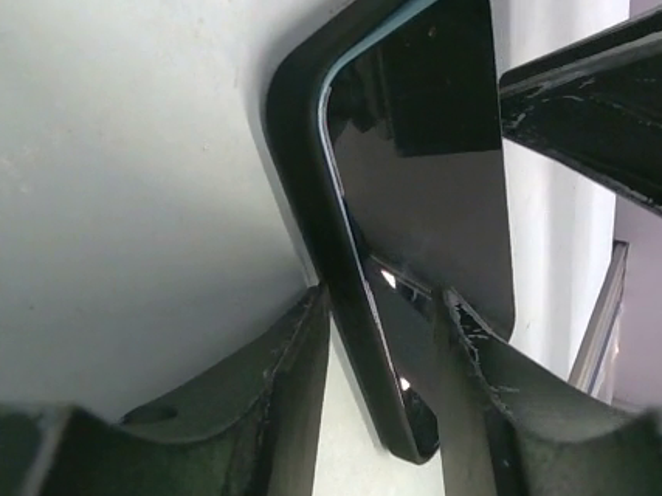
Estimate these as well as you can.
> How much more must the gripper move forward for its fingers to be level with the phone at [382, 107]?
2.8 cm
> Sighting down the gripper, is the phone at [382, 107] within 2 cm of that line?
no
